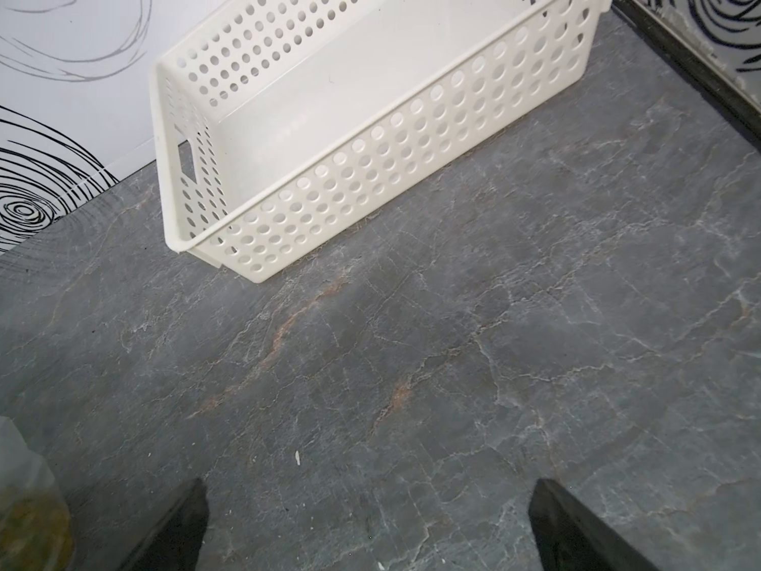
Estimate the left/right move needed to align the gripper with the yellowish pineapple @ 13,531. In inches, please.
Left: 10.3 inches.
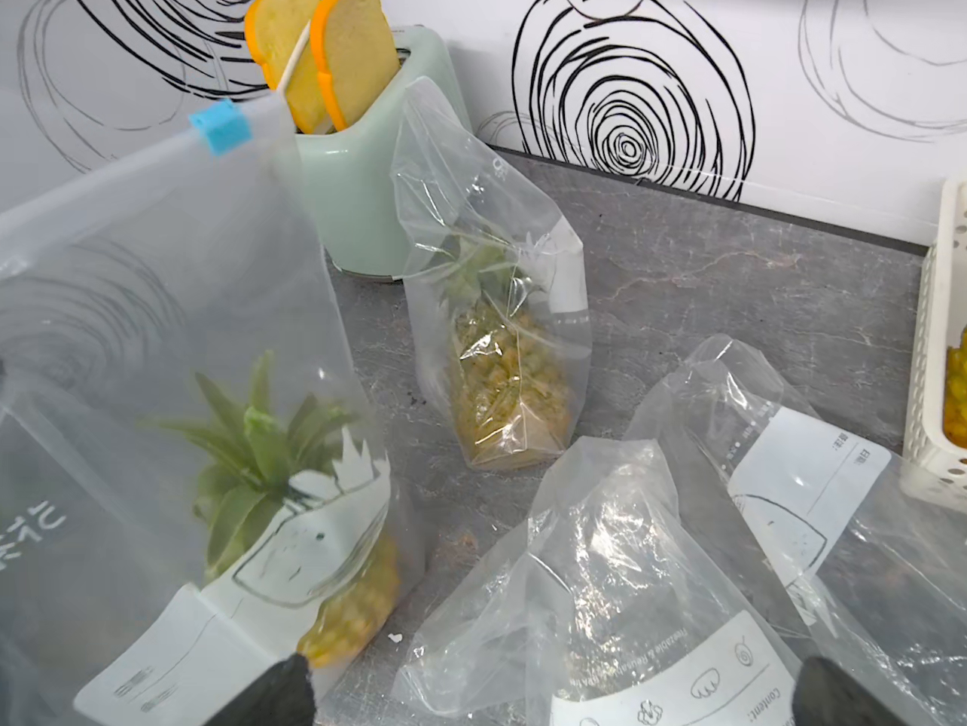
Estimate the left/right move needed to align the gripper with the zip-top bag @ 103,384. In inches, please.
Left: 6.3 inches.
